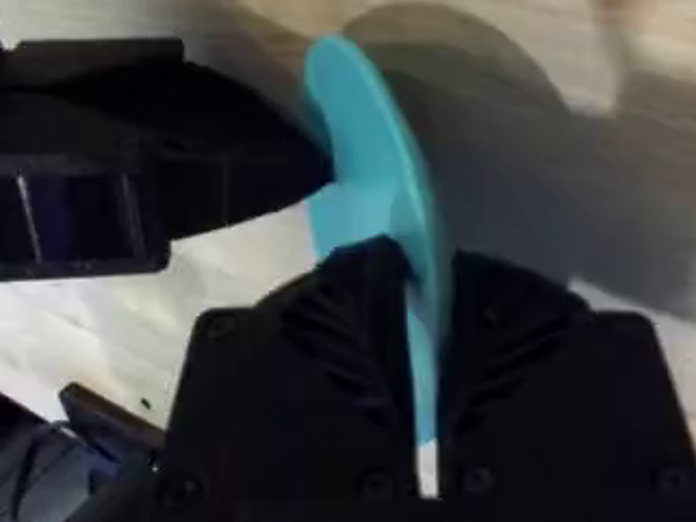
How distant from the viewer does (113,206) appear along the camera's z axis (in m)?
0.207

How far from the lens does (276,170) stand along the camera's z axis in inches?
9.12

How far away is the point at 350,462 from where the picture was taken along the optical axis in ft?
0.410

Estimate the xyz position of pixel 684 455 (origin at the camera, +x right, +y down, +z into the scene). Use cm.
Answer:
(5.1, 3.0, 11.9)

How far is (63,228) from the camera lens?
21.1 centimetres

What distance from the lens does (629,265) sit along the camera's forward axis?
214mm

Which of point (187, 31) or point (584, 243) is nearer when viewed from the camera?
point (584, 243)

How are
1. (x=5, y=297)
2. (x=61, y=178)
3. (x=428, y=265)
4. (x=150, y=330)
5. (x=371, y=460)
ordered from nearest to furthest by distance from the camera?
(x=371, y=460) → (x=428, y=265) → (x=61, y=178) → (x=150, y=330) → (x=5, y=297)

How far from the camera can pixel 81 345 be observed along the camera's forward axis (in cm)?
48.2

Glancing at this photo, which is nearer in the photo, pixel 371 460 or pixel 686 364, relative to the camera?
pixel 371 460

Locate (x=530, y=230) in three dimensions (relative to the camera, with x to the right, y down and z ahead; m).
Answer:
(0.054, -0.009, 0.230)

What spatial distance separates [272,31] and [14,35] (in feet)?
0.497

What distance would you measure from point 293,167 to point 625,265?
0.326 feet

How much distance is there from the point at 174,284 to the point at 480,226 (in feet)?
0.599

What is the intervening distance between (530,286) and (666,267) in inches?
2.52

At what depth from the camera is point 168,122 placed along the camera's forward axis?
0.767ft

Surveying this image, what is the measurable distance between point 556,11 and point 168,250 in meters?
0.119

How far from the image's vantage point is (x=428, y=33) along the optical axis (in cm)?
21.3

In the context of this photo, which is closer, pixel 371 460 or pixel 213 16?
pixel 371 460

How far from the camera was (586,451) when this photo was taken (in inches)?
4.75

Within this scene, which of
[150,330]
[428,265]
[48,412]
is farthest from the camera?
[48,412]

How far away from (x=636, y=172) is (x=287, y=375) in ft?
0.357

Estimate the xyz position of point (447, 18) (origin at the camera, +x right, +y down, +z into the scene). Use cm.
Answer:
(2.7, -6.5, 20.7)
